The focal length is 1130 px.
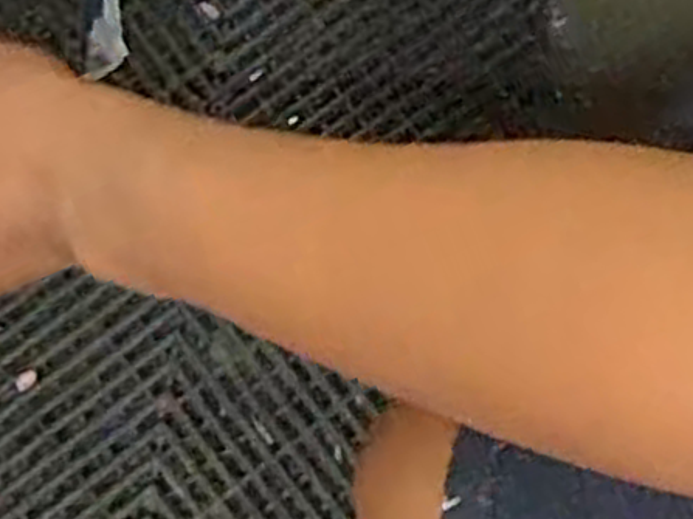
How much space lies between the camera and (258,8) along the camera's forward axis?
73.4 cm

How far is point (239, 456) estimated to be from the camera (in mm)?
662

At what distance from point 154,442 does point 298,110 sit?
224 mm

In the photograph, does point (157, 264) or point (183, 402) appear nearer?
point (157, 264)

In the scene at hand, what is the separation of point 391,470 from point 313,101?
1.322 feet

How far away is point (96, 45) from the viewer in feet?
2.373

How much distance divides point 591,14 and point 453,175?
43.2 cm

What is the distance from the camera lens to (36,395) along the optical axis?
0.669m

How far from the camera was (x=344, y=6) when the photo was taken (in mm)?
733

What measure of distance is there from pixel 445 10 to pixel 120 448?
0.338 meters

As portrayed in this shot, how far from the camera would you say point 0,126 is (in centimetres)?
38.3

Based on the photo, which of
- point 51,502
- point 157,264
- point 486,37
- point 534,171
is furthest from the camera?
point 486,37

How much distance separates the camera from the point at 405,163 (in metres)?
0.328

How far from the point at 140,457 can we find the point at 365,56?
0.285 m

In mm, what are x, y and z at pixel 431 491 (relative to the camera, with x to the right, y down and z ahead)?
(26, 70, 339)

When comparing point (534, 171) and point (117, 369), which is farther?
point (117, 369)

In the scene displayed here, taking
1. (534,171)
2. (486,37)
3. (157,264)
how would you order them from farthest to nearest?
1. (486,37)
2. (157,264)
3. (534,171)

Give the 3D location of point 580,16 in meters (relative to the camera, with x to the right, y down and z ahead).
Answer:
(0.144, -0.149, 0.713)

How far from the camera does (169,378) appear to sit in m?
0.672

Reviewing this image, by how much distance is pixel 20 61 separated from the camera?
1.294 feet

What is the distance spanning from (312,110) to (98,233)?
14.47 inches

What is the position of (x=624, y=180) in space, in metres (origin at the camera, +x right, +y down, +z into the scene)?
(0.072, -0.020, 0.295)
